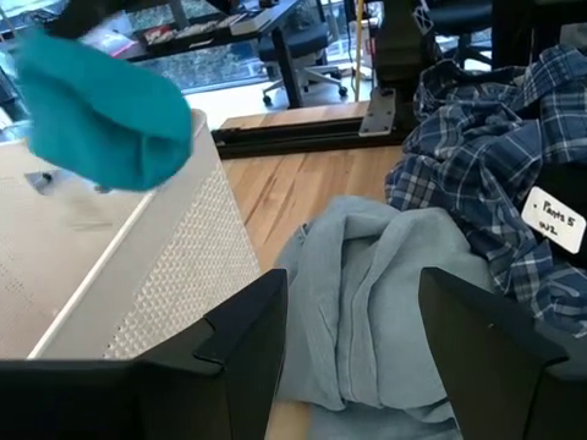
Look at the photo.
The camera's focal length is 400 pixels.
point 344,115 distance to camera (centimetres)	71.6
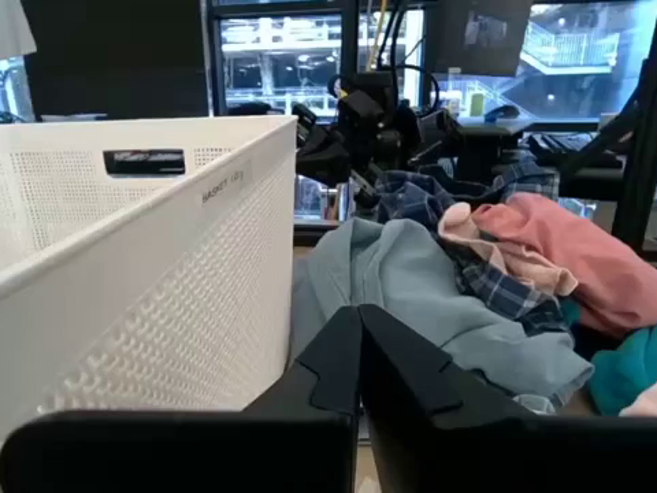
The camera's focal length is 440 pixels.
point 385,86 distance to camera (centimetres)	57.5
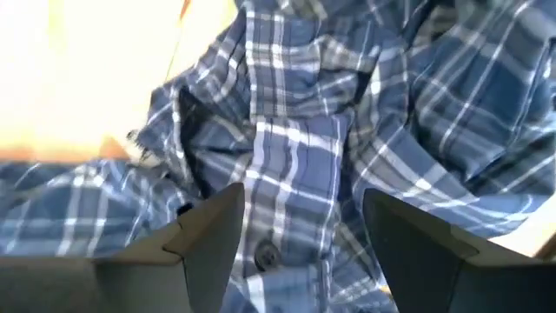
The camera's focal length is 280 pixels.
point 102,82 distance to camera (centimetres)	19.6
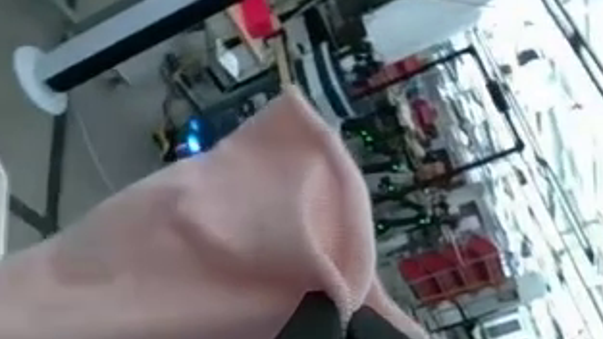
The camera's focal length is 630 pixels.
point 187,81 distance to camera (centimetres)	365.2
